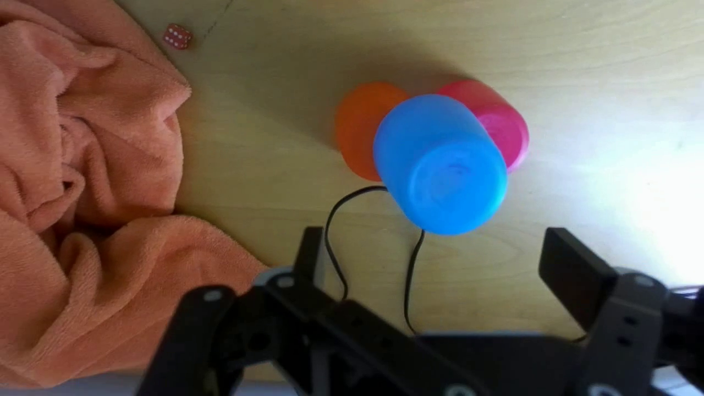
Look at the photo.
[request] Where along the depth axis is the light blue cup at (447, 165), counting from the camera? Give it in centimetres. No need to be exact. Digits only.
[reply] 19
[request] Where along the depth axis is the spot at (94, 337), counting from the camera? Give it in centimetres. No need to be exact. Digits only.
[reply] 31
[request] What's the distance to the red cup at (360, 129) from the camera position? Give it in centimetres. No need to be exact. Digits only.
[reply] 28
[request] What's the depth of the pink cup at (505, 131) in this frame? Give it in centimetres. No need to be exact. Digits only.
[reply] 28
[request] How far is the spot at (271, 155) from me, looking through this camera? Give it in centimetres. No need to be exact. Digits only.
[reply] 37
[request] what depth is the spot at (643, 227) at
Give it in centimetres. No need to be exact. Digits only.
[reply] 39
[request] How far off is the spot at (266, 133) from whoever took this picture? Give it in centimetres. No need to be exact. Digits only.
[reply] 37
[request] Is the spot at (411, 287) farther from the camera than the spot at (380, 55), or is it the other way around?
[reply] spot at (411, 287)
